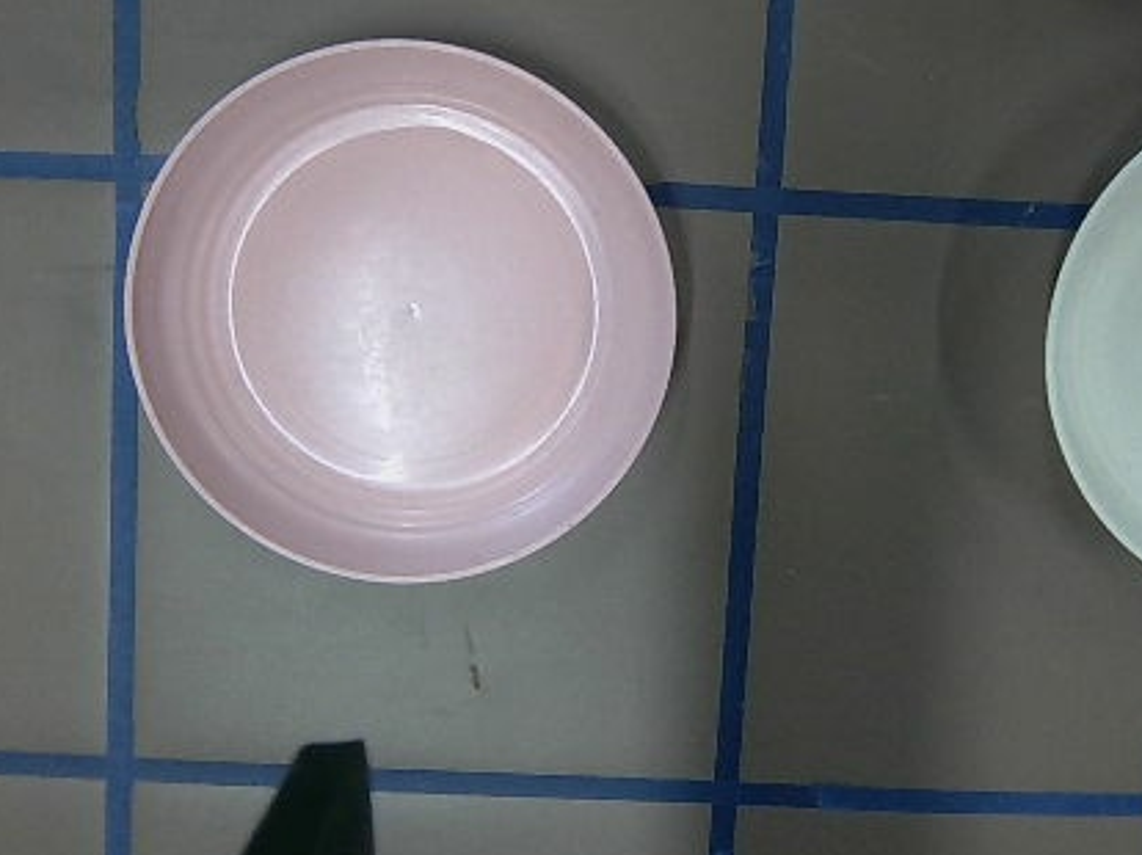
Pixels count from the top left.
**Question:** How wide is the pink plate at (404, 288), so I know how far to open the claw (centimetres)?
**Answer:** About 20.4 cm, judging by the image.

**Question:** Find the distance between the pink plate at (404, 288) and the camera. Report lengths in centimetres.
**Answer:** It's 49.5 cm away.

